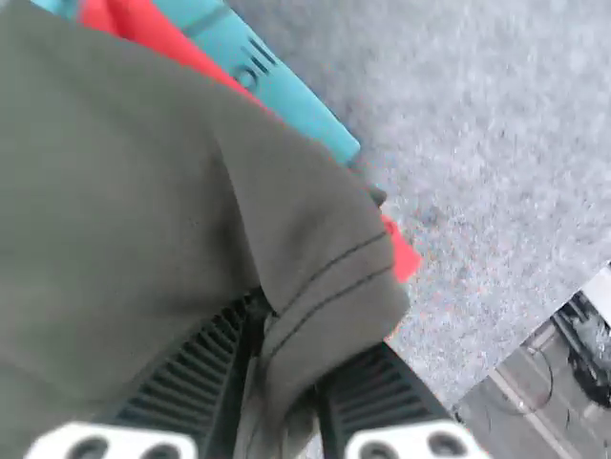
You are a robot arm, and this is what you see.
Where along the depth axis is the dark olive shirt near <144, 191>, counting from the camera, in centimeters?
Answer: 14.5 cm.
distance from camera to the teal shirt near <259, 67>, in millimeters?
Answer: 218 mm.
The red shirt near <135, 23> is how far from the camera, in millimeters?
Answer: 180 mm.
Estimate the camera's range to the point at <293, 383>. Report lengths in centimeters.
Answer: 9.9 cm.
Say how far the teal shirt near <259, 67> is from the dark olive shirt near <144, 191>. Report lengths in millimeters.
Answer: 105 mm.
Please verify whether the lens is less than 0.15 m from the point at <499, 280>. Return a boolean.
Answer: False
